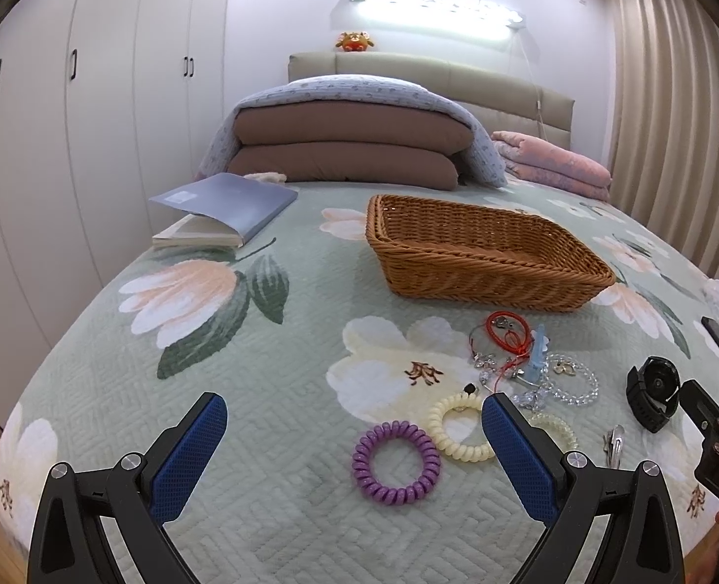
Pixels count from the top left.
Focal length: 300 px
Camera-to-spot at pixel <444, 83> range? Give it in m. Round it.
Answer: 1.42 meters
The blue-covered book at <225, 205> vs the spot at pixel <253, 157>, which is nearer the lens?
Answer: the blue-covered book at <225, 205>
What's the depth of the spot at pixel <449, 331> in this frame? Give it in m. Round it.
Answer: 0.26 meters
Tell me the distance between the blue-covered book at <225, 205> and the spot at pixel <219, 216>. Give it in m. Round it.
Answer: 0.05 meters
